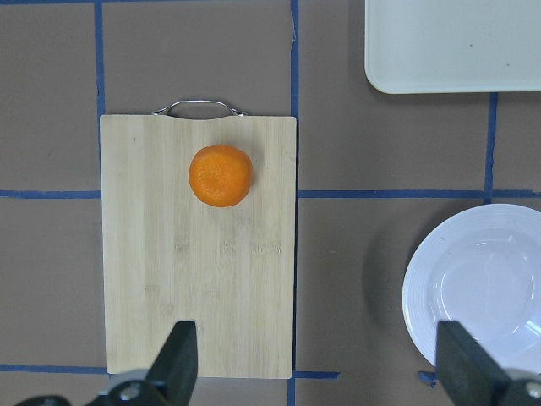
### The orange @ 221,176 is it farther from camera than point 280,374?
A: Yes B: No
B

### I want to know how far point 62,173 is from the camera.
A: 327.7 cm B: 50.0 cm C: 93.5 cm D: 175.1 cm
B

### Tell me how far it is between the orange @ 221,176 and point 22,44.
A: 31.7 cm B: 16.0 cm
A

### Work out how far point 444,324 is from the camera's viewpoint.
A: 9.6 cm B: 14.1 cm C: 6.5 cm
B

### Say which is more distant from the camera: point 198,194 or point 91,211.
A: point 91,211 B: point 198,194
A

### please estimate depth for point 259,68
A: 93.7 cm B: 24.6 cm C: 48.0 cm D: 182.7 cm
C

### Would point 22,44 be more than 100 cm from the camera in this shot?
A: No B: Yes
A

